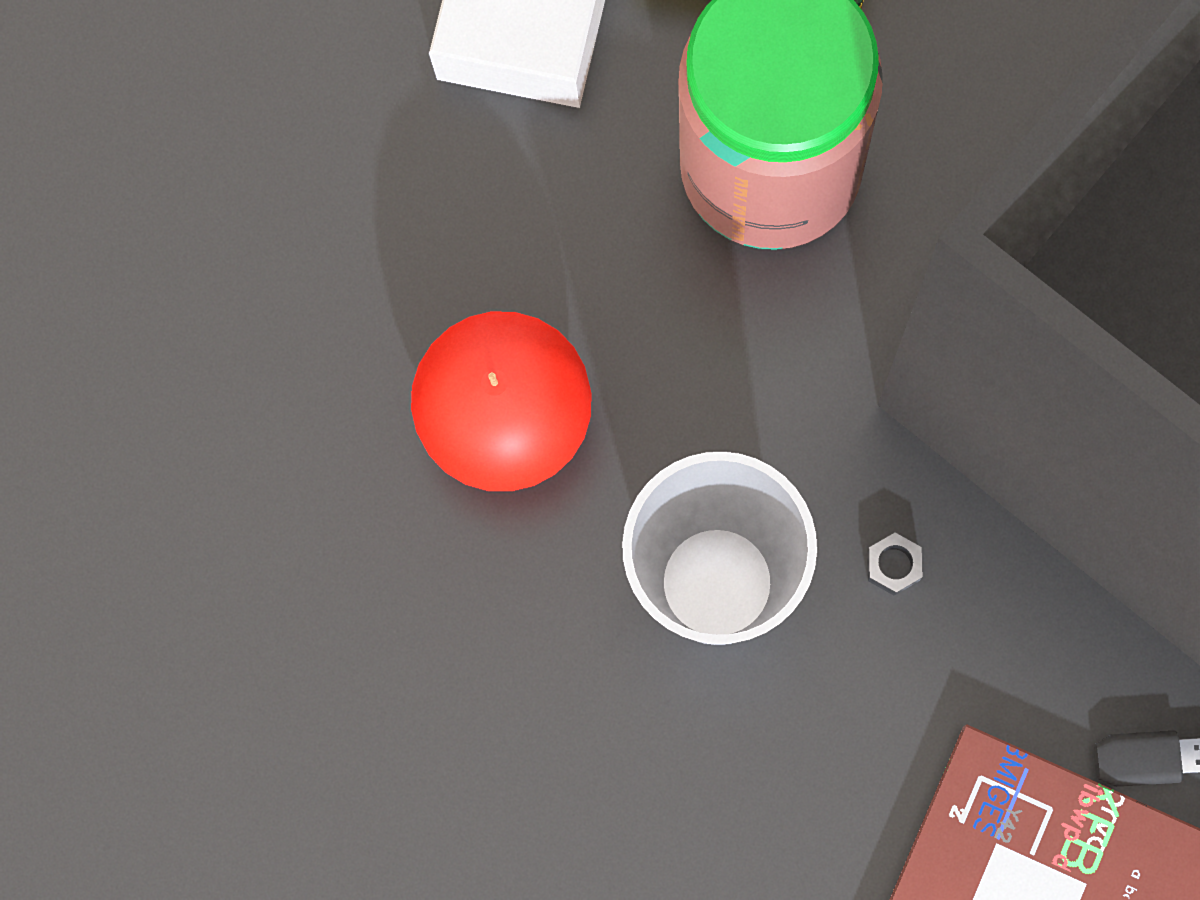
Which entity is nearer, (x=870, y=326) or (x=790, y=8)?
(x=790, y=8)

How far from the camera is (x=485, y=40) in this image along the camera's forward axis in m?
0.86

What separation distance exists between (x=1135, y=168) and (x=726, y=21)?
0.19 meters

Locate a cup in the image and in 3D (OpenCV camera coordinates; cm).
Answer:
(719, 547), at (4.5, 3.6, 85.0)

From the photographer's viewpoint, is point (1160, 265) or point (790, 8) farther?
point (1160, 265)

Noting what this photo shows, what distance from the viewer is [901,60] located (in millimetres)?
888

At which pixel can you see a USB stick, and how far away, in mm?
[1146,758], 823 mm

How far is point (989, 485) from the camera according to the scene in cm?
84.1

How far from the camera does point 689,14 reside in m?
0.90

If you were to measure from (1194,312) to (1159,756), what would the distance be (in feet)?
0.55

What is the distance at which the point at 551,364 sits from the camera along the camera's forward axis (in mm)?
813

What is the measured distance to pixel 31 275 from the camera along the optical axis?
2.905 ft

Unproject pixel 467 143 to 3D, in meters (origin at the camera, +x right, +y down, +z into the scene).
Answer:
(-0.052, -0.119, 0.889)

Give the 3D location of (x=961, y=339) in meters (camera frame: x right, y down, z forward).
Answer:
(0.113, -0.035, 0.712)

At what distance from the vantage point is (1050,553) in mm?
848

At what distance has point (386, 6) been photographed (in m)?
0.90

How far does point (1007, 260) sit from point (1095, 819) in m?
0.26

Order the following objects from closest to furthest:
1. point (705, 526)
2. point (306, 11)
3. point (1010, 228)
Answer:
point (1010, 228) → point (705, 526) → point (306, 11)

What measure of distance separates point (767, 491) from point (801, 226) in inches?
4.58
